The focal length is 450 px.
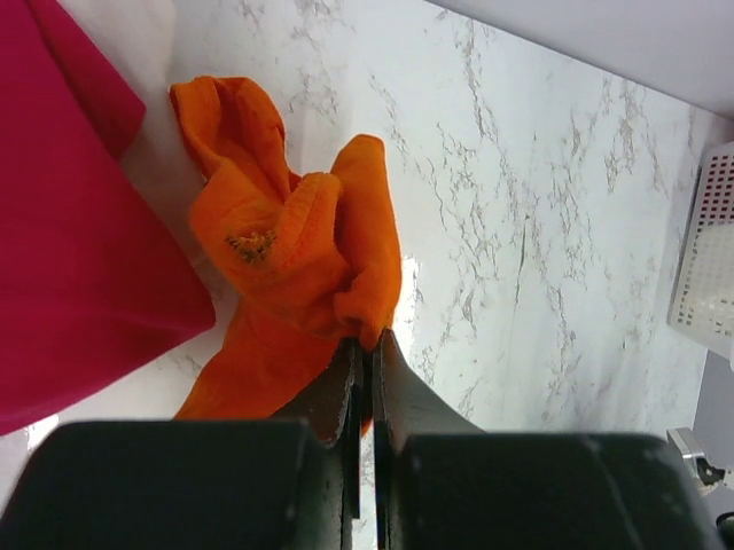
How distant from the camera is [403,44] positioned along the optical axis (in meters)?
0.38

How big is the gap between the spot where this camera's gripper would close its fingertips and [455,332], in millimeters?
327

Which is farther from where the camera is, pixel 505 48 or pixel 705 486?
pixel 705 486

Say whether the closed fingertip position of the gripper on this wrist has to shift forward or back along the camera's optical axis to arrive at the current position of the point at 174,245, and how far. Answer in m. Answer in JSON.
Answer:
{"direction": "forward", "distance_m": 0.090}

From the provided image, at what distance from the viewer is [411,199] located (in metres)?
0.41

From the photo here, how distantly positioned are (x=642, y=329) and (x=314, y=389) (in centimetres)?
70.1

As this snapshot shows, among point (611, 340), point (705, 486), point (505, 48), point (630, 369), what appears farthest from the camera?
point (630, 369)

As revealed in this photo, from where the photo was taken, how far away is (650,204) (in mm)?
611

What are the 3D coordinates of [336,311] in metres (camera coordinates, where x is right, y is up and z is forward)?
(-0.011, -0.010, 0.136)

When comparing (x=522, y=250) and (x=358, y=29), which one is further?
(x=522, y=250)

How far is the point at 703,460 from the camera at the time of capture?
0.47 metres

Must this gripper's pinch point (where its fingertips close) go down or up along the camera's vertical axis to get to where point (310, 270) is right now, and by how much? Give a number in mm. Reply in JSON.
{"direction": "up", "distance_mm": 20}

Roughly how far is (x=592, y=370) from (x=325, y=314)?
22.25 inches

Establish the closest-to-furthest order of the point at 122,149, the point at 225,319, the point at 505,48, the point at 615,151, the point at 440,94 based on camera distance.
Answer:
1. the point at 122,149
2. the point at 225,319
3. the point at 440,94
4. the point at 505,48
5. the point at 615,151

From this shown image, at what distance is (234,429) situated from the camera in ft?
0.11

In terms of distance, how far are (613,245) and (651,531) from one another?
62.8 cm

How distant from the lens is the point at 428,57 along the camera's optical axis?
1.278 ft

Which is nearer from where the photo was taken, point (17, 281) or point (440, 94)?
point (17, 281)

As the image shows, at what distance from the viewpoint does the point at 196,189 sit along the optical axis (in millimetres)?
301

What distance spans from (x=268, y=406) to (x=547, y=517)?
163 mm

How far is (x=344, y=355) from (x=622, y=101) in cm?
57.8

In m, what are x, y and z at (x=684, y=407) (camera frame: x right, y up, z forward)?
(0.545, -0.229, 0.779)

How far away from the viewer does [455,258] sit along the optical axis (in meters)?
0.45

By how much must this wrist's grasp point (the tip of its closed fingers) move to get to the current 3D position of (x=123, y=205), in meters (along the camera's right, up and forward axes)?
(-0.122, 0.054, 0.071)

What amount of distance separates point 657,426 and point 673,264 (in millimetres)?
277

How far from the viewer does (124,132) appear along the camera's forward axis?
25.7 centimetres

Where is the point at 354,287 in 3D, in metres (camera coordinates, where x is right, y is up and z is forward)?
(-0.006, -0.003, 0.136)
